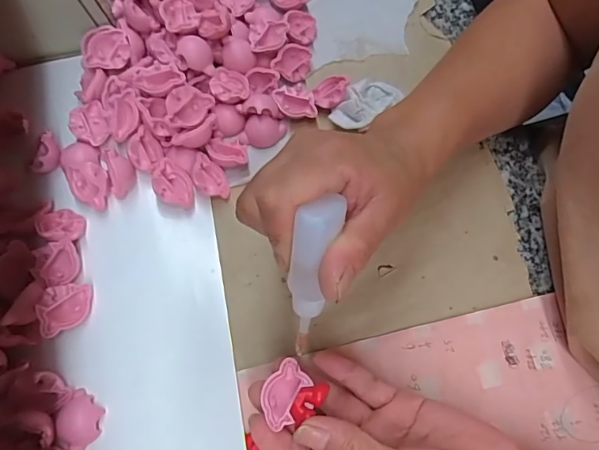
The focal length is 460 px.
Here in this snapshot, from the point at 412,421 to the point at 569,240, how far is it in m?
0.149

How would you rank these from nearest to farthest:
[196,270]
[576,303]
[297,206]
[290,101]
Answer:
1. [297,206]
2. [576,303]
3. [196,270]
4. [290,101]

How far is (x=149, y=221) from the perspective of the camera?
351 millimetres

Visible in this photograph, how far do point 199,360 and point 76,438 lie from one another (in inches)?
3.25

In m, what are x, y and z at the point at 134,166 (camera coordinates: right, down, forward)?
(-0.117, -0.042, 0.346)

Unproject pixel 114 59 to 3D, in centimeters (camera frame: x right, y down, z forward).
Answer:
(-14.0, -12.7, 37.4)

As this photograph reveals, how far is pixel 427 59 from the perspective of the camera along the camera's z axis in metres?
0.390

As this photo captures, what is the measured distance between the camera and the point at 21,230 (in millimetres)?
337

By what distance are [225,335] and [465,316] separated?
170 mm

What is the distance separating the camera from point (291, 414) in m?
0.247

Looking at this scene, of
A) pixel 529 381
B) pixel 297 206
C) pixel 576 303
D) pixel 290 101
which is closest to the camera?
pixel 297 206

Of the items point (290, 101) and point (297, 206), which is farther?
point (290, 101)

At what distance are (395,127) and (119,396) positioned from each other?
0.247m

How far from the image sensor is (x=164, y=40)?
370 millimetres

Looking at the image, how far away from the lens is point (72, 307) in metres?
0.324

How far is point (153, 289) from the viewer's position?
334mm

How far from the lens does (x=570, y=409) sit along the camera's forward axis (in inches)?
11.16

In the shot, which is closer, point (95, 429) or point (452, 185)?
point (95, 429)

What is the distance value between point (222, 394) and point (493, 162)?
26.5 centimetres

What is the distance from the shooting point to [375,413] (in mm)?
263

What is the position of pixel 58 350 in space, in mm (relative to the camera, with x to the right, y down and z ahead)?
(-158, 84, 321)

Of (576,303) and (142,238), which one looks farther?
(142,238)

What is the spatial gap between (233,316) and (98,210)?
125 millimetres
